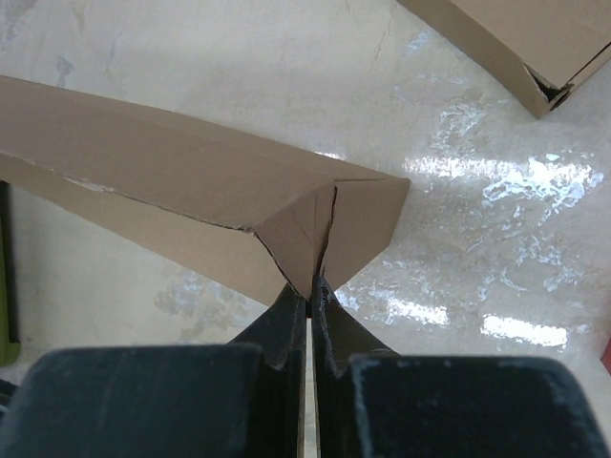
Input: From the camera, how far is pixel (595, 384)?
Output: Approximately 28.0 centimetres.
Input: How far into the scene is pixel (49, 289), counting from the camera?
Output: Approximately 51.2 centimetres.
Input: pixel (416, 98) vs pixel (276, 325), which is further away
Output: Pixel (416, 98).
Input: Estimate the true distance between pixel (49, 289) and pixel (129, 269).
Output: Approximately 15.9 centimetres.
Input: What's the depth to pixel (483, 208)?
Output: Approximately 29.6 centimetres.
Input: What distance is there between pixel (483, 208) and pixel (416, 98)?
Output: Approximately 10.4 centimetres.
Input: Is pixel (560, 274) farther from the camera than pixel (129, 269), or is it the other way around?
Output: Pixel (129, 269).
